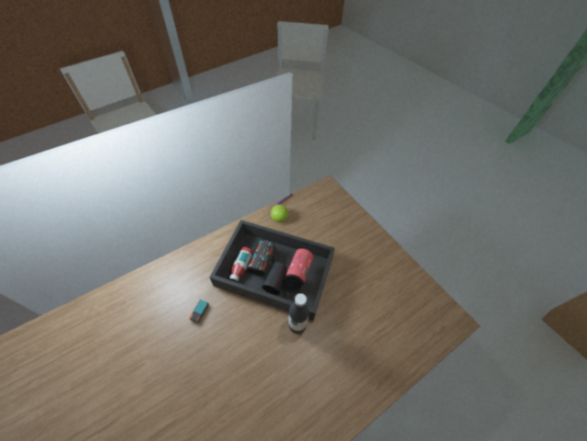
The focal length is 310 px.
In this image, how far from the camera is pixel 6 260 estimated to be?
122.8 centimetres

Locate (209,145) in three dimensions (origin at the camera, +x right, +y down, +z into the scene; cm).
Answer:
(-37.8, -33.7, 139.9)

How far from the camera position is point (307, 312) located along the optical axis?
3.034ft

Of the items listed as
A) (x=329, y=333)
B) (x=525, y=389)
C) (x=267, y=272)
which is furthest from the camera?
(x=525, y=389)

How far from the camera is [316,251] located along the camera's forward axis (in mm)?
1181

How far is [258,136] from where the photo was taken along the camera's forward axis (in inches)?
60.14

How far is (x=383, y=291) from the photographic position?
112.9cm

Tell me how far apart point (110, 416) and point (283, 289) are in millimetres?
620

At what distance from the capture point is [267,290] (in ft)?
3.635

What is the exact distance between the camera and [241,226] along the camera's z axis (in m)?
1.202

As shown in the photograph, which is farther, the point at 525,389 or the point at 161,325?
the point at 525,389

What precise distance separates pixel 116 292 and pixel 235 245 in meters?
0.444

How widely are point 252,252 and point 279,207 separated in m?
0.213

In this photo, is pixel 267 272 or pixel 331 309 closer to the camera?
pixel 331 309

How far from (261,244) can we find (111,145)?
0.664 metres

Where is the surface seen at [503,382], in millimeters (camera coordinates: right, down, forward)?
(1212, 932, 1788)

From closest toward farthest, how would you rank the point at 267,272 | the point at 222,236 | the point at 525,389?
the point at 267,272 < the point at 222,236 < the point at 525,389

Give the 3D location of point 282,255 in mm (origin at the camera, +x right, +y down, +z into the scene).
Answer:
(-44, 137, 1202)

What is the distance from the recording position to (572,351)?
1901 mm

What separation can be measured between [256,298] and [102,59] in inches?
83.63

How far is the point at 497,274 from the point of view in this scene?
219.8 cm

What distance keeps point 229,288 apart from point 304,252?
286mm

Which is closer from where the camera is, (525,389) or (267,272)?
(267,272)
